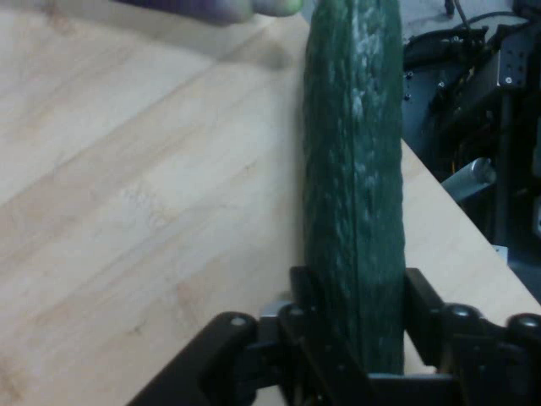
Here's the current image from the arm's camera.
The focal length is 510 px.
> how far away is the cucumber near [355, 178] from the camera in this shot
No need to be exact.
16 cm
> Would you say point [297, 288] is behind point [5, 154], depth-wise, from the camera's view?
no
> How do point [478, 383] and point [407, 228] compare, which is closer to the camera?
point [478, 383]
> The board near [128, 212] — depth? No need to be exact.
22 cm
> How much distance separates the camera from point [254, 304]? No need to be exact.
22 cm
> Which one is closer up, point [308, 279] or point [255, 245]?
point [308, 279]
